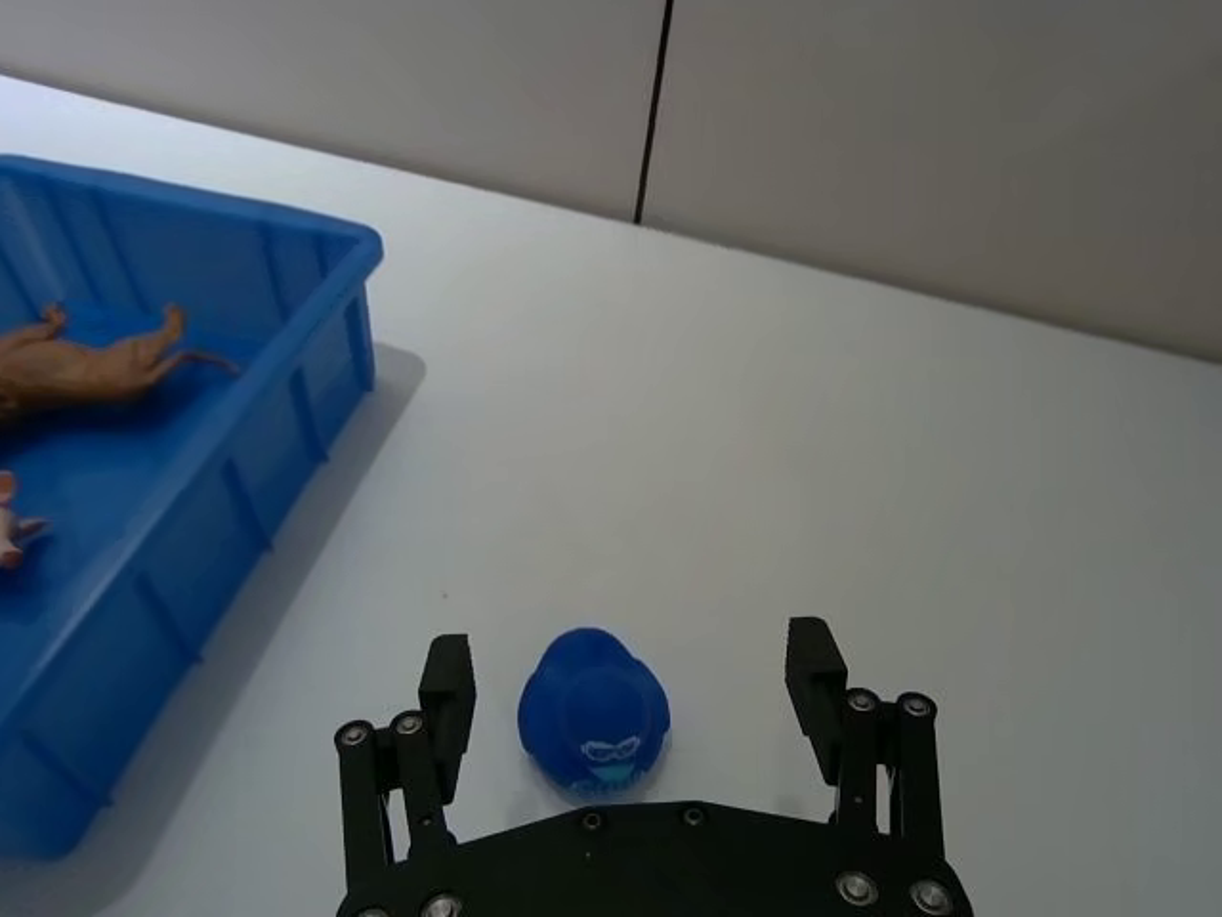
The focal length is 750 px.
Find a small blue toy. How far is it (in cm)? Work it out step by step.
Location: (594, 711)
Opposite edges: (537, 665), (648, 770)
Apparent span = sqrt((648 - 537)^2 + (770 - 665)^2) = 153 px
Physical span ≈ 4.7 cm
Depth = focal length * physical span / apparent span = 750 * 4.7 / 153 = 23.0 cm
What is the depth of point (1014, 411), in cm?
37.8
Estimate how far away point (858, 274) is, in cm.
46.0
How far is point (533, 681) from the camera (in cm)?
23.9
